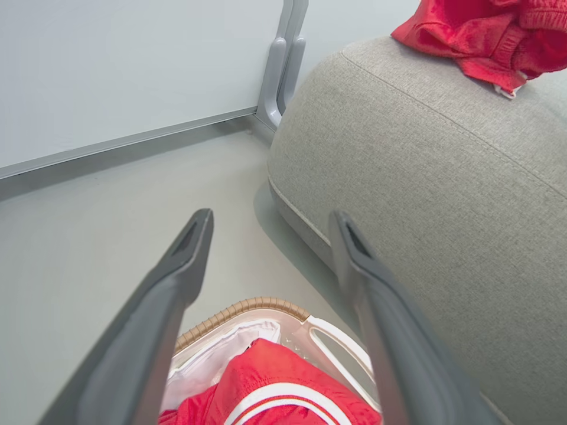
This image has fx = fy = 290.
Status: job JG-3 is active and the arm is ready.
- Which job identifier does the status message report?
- The status message reports the job identifier JG-3.
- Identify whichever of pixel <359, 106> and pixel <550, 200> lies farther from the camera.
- It would be pixel <359, 106>.
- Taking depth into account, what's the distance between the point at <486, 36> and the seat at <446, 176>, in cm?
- 16.0 cm or so.
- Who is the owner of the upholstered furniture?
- The photograph does not indicate who owns the upholstered furniture.
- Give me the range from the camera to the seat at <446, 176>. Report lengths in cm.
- Its depth is about 28.6 cm.
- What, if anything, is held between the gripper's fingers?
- Nothing; the gripper is open.
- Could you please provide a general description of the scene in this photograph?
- A basket containing red fabric with white stripes stands at the bottom of the view, between two dark gripper fingers. To the right is a grey upholstered piece of furniture with another red fabric item lying on top. A plain grey floor and a large pale panel occupy the left side.
